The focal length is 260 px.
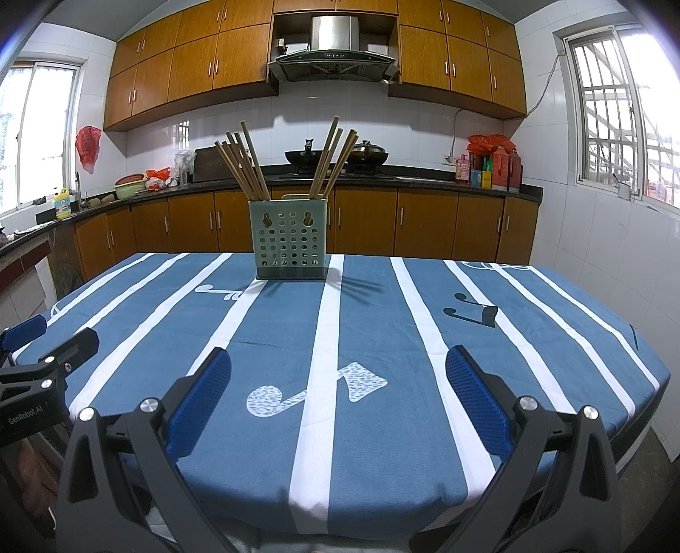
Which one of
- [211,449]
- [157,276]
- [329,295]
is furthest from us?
[157,276]

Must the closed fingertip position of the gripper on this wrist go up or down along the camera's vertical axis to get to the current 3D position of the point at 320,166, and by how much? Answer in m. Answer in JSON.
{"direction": "up", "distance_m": 0.201}

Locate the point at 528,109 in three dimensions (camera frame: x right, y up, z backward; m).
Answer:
(1.567, 1.386, -1.386)

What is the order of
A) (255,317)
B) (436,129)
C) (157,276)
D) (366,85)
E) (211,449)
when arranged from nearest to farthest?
(211,449)
(255,317)
(157,276)
(366,85)
(436,129)

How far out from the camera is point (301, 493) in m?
0.136

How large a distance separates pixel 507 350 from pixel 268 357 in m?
0.295

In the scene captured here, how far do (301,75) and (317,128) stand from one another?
0.472 meters

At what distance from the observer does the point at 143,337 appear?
27.9 centimetres

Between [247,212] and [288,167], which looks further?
[288,167]

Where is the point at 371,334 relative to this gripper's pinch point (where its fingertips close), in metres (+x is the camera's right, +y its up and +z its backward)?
(0.040, -0.035, -0.192)

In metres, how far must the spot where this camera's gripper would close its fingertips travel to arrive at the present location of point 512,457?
0.096

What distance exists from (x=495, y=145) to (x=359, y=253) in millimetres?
1461

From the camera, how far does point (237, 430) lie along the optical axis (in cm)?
18.1

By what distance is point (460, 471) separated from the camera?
14.5 centimetres

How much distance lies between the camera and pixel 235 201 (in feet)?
4.900

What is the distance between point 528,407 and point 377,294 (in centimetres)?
36.7

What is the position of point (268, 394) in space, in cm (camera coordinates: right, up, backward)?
(-6.6, -11.1, -22.5)

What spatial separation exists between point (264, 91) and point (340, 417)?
214.0 centimetres

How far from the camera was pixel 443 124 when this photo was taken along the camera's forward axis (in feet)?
5.968

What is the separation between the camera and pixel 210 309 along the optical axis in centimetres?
36.5

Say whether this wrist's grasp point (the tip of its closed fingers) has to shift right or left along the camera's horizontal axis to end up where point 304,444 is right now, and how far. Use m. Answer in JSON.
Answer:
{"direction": "left", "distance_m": 0.029}

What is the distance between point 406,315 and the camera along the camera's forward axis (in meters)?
0.363

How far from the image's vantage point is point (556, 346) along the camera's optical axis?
268mm

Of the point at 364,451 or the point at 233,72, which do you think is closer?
the point at 364,451

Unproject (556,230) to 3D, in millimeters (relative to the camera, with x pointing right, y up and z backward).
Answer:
(1565, 336, -1367)

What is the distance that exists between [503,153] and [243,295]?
2086 millimetres

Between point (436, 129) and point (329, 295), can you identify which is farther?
point (436, 129)
